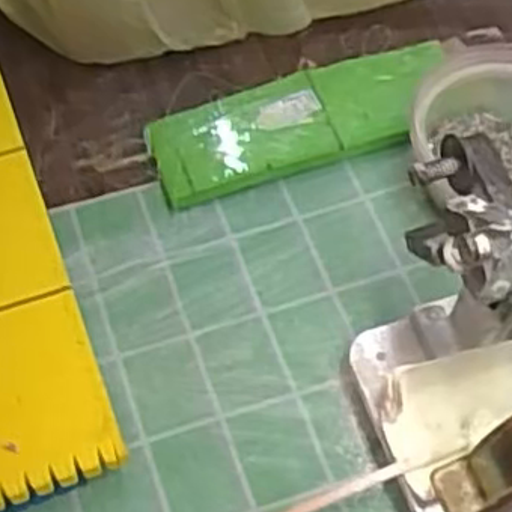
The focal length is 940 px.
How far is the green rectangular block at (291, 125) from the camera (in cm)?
53.9
